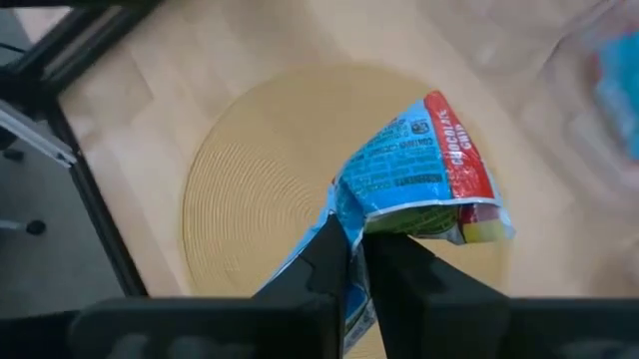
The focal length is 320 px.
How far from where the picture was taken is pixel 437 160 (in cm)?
9.0

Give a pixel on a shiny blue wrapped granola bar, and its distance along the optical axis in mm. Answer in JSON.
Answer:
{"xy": [419, 184], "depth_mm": 87}

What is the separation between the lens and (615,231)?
293 millimetres

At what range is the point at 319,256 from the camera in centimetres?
7.4

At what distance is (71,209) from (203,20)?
143.1 centimetres

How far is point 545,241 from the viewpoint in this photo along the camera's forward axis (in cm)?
30.6

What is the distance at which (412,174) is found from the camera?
8.9 centimetres

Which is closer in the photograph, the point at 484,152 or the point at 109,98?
the point at 484,152

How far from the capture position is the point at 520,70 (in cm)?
32.2

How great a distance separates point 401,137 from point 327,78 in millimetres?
290

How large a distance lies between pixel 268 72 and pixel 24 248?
1754mm

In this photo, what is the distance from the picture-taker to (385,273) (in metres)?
0.080

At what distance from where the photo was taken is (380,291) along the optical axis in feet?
0.278

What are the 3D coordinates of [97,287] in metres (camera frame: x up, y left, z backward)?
(-0.468, 0.948, -1.373)

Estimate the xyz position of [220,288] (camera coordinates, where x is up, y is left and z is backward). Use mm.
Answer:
(-131, 116, -384)

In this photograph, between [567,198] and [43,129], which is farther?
[43,129]

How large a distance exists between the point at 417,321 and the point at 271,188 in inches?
12.73

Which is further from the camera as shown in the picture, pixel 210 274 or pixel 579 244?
pixel 210 274
